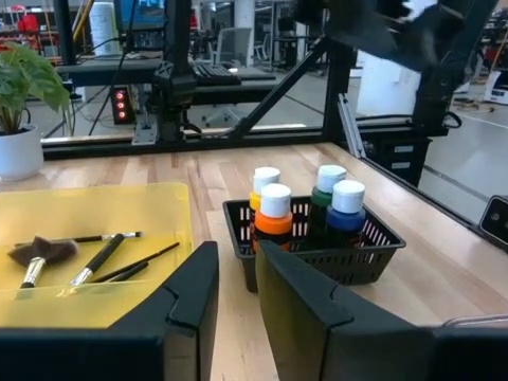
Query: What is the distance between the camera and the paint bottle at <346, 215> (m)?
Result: Close to 0.307 meters.
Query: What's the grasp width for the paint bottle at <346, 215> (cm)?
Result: Best guess: 3.3 centimeters.
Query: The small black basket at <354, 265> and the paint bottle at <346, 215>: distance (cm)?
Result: About 4.9 centimeters.
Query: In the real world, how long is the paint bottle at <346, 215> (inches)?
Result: 2.4 inches.
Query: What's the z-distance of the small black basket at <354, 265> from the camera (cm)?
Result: Looks like 31.6 centimeters.
